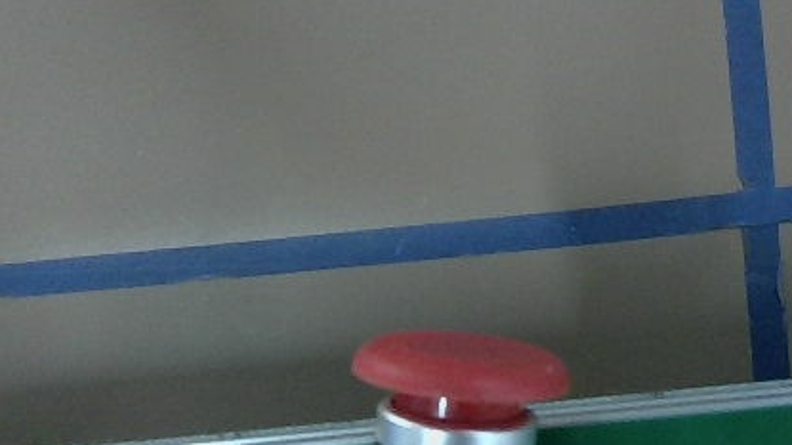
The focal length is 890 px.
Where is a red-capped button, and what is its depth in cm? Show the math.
Position in the image: (449, 377)
Edges: (357, 374), (568, 385)
Apparent size = sqrt((568 - 357)^2 + (385 - 374)^2) = 211 px
Actual size: about 4.2 cm
Distance from the camera = focal length * actual size / apparent size = 890 * 4.2 / 211 = 17.7 cm
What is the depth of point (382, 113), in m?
0.251
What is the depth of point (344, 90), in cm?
25.2
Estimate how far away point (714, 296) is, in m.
0.246
